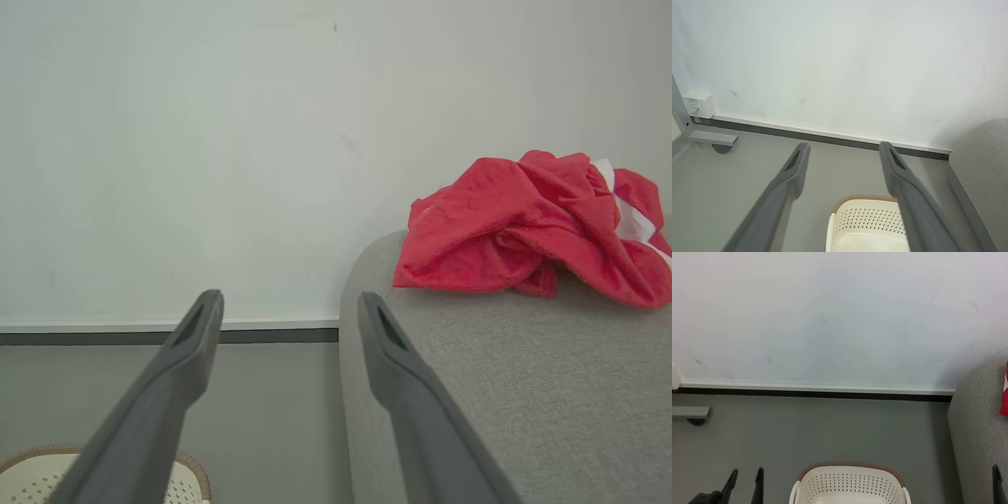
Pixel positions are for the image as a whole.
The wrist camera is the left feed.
1. What's the distance from my viewpoint to the spot at pixel (538, 167)?
A) 6 cm
B) 11 cm
C) 34 cm
D) 19 cm
C
2. What's the distance from my viewpoint to the seat at pixel (549, 392)?
A) 40 cm
B) 24 cm
C) 67 cm
B
3. What's the distance from my viewpoint to the clothing at pixel (519, 231)?
A) 52 cm
B) 29 cm
C) 16 cm
B
4. What's the distance from my viewpoint to the spot at pixel (72, 62)?
A) 49 cm
B) 30 cm
A
5. What's the distance from my viewpoint to the spot at pixel (18, 386)?
A) 30 cm
B) 15 cm
C) 62 cm
C
